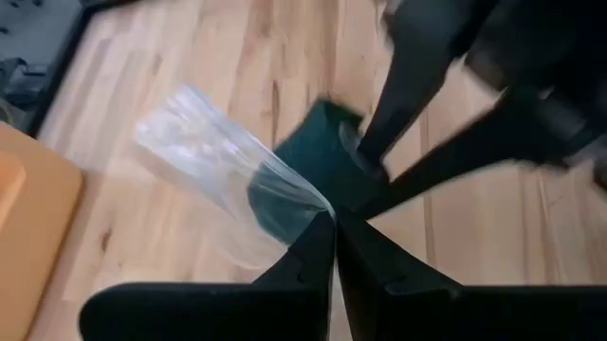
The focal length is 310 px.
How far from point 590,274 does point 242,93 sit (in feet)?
1.246

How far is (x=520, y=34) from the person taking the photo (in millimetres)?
96

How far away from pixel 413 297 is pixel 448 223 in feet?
0.777

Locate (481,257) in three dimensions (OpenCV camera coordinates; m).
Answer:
(0.140, 0.067, 0.244)

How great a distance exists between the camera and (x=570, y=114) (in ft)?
0.322

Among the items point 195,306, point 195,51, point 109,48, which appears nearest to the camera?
point 195,306

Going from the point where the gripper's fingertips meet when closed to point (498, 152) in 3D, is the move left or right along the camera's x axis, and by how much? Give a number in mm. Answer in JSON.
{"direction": "right", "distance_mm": 57}

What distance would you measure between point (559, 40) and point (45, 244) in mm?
490

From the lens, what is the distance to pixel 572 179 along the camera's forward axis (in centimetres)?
24.5

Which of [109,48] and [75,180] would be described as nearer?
[75,180]

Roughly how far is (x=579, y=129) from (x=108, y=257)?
17.06 inches

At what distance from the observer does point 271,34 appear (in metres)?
0.422

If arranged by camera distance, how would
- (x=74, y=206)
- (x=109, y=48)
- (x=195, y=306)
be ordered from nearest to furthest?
(x=195, y=306) < (x=74, y=206) < (x=109, y=48)

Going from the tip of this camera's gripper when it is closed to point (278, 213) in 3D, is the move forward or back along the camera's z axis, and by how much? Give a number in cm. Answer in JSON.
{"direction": "forward", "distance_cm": 3.1}

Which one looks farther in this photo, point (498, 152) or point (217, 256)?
point (217, 256)

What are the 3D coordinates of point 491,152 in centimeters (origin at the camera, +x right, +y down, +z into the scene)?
(6.6, -0.7, 10.8)

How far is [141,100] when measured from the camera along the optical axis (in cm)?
45.7

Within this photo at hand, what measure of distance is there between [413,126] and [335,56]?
137 millimetres

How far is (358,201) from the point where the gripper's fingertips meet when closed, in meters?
0.030

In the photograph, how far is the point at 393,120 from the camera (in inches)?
4.94

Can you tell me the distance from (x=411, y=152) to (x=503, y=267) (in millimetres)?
122

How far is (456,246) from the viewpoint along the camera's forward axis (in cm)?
25.2

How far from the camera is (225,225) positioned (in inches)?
12.96

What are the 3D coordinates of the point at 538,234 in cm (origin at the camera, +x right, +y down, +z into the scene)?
(18.2, 4.8, 23.8)

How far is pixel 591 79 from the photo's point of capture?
92 millimetres

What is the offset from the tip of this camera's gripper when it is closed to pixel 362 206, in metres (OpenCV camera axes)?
(0.015, -0.005, 0.027)

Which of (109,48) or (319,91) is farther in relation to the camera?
(109,48)
